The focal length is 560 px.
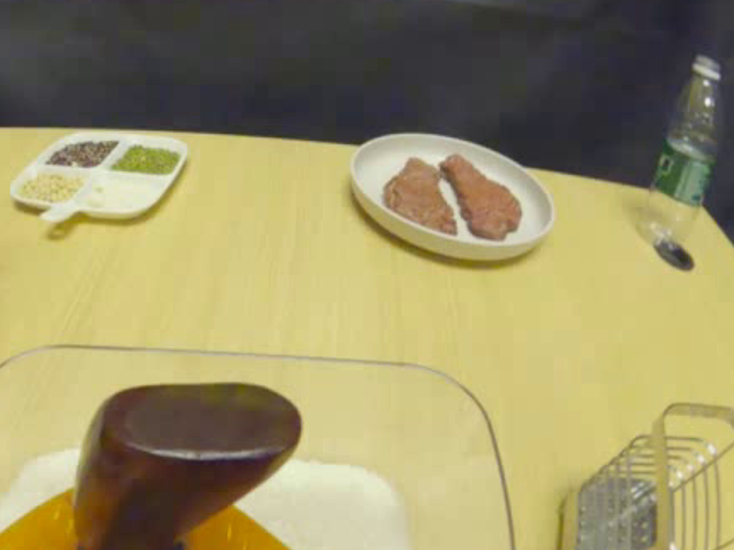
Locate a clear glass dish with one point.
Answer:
[474, 467]

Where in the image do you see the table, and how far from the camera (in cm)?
(289,280), 42.4 cm

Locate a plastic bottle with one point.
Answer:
[683, 153]

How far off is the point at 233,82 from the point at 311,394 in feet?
1.695

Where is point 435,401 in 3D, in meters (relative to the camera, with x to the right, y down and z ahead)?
(0.049, 0.089, 0.347)

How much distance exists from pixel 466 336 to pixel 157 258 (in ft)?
0.838

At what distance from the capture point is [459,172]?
57.9 cm

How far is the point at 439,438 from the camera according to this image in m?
0.319

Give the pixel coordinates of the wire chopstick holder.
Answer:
(656,506)

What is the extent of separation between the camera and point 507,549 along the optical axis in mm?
261

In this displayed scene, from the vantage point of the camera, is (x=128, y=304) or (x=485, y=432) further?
(x=128, y=304)

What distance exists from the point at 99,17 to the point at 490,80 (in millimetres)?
531

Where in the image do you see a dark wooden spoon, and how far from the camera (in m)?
(187, 448), 0.070 m

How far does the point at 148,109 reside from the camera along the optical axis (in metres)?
0.674

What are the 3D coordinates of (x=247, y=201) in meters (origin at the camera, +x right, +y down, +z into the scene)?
(-0.113, -0.080, 0.512)

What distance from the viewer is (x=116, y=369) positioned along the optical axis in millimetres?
319

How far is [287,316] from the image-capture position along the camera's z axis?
391 mm

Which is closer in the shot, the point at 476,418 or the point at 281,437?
the point at 281,437

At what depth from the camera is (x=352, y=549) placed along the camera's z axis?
0.245 meters

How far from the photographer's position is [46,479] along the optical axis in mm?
234

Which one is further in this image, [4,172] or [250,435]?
[4,172]

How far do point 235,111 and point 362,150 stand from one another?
0.235m
